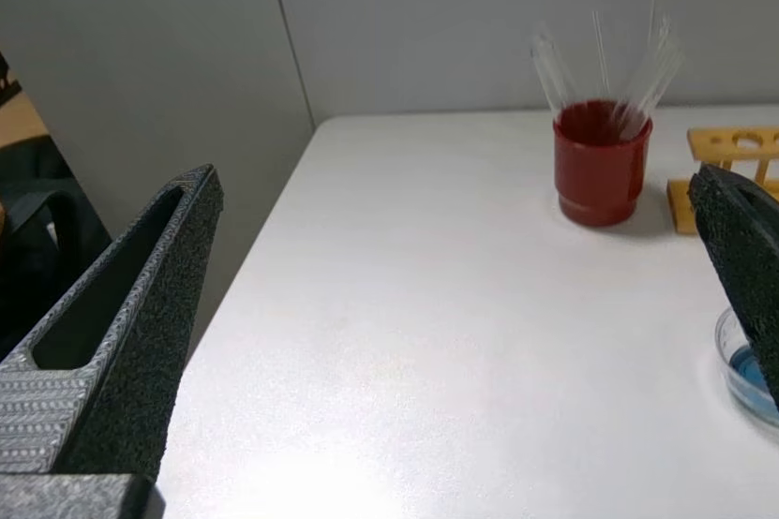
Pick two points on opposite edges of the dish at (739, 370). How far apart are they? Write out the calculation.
Real size ≈ 7.0 cm
Opposite edges: (718, 315), (763, 422)
Size in pixels = √((763 − 718)² + (422 − 315)²) = 116 px
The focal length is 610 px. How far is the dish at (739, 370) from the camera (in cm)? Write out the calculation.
Distance from the camera = focal length × real size ÷ size in pixels = 610 × 7.0 ÷ 116 = 36.8 cm
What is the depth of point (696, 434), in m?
0.379
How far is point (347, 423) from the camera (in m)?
0.422
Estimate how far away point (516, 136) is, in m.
0.670
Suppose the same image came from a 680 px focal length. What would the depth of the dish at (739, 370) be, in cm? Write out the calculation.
Distance from the camera = focal length × real size ÷ size in pixels = 680 × 7.0 ÷ 116 = 41.0 cm
